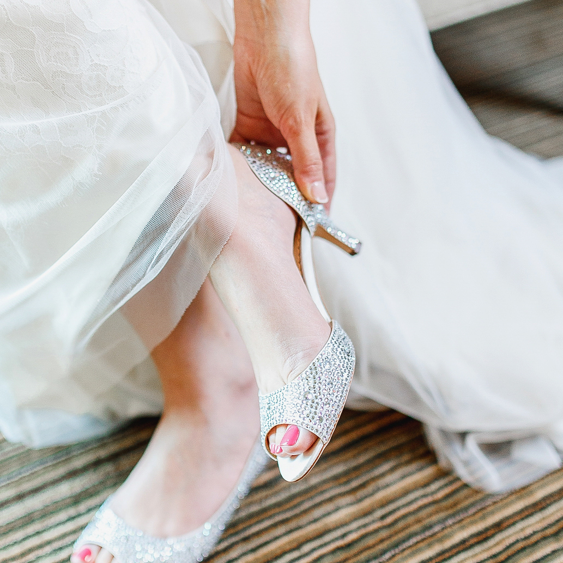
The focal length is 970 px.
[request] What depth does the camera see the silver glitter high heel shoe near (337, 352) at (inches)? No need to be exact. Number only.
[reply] 26
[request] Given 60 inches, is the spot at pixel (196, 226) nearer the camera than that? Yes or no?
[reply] Yes
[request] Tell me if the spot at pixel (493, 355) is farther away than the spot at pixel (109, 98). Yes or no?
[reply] Yes
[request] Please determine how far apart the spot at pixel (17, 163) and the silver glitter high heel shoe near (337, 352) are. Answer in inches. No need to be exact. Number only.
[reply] 10
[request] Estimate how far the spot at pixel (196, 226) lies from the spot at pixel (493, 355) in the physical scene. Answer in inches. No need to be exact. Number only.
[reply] 13
